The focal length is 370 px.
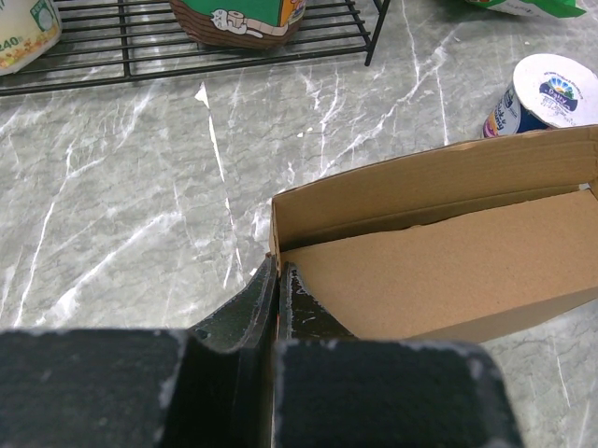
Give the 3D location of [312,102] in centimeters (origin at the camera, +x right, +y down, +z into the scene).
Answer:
(1.3, -10.8, 31.7)

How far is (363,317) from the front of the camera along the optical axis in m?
0.153

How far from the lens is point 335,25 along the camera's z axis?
340 millimetres

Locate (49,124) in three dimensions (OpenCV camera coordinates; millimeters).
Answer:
(-194, -80, 283)

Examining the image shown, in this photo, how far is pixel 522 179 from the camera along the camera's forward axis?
6.91 inches

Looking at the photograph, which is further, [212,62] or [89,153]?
[212,62]

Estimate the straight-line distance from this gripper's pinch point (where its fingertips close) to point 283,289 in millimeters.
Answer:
38

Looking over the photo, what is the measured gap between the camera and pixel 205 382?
0.043 meters

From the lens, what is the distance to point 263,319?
8.7cm

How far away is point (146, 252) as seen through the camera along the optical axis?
0.251m

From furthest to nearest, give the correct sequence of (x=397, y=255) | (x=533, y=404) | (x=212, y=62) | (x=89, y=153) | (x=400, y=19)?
1. (x=400, y=19)
2. (x=212, y=62)
3. (x=89, y=153)
4. (x=533, y=404)
5. (x=397, y=255)

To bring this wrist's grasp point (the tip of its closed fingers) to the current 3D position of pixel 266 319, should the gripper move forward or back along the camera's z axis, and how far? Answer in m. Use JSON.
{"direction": "back", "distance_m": 0.062}

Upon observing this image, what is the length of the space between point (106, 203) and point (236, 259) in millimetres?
104

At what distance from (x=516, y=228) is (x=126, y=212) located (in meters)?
0.245

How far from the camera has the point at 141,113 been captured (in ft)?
0.970

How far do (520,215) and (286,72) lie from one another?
0.760 ft

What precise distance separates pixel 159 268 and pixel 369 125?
0.670 ft

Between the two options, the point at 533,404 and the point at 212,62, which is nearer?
the point at 533,404

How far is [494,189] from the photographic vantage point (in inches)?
6.93

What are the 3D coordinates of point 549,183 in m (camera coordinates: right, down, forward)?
(0.128, -0.022, 0.183)

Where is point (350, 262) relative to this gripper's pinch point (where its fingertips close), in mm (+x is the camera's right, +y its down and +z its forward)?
(30, -1, 14)

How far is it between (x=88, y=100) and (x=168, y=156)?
88 millimetres

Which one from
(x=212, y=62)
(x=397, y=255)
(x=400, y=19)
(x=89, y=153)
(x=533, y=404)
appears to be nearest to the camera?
(x=397, y=255)

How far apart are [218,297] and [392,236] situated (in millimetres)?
129

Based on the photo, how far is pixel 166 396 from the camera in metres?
0.032

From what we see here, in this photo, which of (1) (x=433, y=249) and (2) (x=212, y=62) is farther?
(2) (x=212, y=62)

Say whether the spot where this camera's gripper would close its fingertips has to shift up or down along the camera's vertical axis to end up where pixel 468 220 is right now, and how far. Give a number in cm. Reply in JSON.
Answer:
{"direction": "up", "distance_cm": 2.0}
